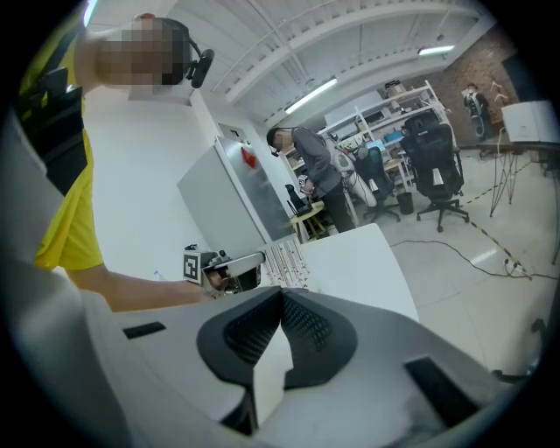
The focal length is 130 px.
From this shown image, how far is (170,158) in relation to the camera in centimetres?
98.5

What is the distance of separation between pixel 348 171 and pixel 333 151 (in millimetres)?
217

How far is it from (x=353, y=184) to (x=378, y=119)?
13.135 feet

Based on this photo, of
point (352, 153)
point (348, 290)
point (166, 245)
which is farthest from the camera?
point (352, 153)

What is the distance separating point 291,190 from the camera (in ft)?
8.881

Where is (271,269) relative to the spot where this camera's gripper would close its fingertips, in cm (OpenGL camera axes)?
(-0.9, -3.9, -14.3)

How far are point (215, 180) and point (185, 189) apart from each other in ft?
1.119

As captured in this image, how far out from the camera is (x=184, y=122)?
3.890 ft

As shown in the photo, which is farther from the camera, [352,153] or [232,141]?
[352,153]

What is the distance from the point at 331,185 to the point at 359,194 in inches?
12.37

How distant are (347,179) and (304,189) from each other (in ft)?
1.319

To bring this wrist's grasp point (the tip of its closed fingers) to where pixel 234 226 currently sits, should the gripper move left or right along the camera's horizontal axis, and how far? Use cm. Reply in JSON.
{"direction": "left", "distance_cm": 30.0}

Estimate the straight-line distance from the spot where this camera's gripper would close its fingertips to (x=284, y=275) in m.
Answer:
0.141

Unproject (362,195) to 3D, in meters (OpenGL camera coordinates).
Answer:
(0.762, 0.244, -1.099)

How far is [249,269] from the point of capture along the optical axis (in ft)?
0.817

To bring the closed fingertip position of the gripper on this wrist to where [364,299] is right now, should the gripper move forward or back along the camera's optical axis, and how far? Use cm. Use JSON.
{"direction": "forward", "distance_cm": 14.2}

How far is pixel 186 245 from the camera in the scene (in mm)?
934

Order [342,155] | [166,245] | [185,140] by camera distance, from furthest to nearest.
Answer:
[185,140]
[342,155]
[166,245]

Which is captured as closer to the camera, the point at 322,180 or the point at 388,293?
the point at 388,293

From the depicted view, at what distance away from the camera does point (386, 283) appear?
0.806ft

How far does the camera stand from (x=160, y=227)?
31.65 inches

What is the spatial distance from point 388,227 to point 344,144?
3.974 feet

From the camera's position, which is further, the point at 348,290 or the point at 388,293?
the point at 348,290

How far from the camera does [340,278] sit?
336mm

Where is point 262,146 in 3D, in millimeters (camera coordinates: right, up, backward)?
(-296, 1305, -2104)

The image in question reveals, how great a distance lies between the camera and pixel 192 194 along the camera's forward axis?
88.1cm

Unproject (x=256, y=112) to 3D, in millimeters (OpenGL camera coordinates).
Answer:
(-535, 2527, -2524)
